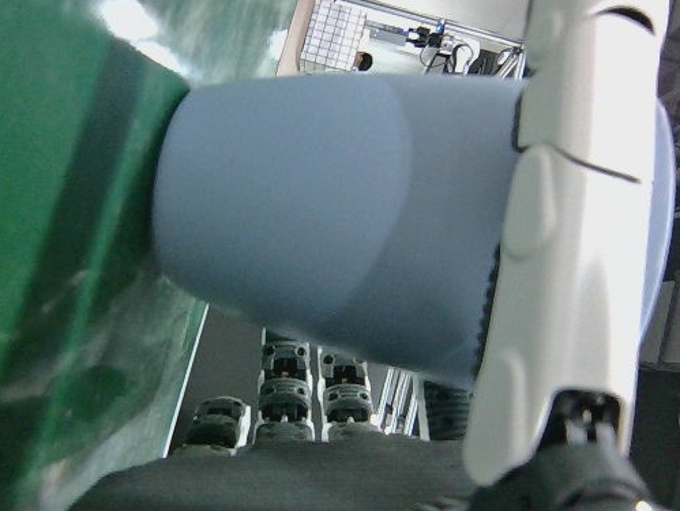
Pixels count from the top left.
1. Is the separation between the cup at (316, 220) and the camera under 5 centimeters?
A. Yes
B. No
B
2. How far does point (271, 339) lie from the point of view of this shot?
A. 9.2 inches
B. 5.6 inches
A
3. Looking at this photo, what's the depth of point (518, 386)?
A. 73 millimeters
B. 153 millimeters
A
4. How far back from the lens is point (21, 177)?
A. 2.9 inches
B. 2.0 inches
A
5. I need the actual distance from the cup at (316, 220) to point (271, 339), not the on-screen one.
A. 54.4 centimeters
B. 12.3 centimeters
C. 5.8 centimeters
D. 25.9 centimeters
B
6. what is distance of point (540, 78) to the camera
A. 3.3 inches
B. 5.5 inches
A
